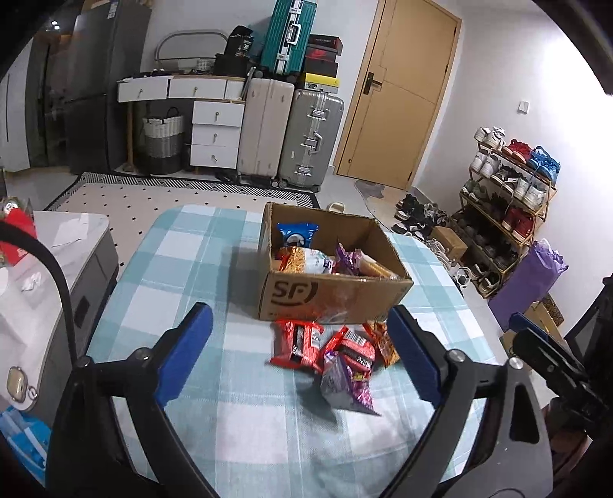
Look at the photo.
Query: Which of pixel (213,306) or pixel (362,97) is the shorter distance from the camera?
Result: pixel (213,306)
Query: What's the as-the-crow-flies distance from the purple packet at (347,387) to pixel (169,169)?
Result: 2.13 meters
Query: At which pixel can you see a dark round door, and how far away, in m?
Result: not in view
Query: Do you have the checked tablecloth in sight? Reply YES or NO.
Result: YES
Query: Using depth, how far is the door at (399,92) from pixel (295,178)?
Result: 1.63 meters
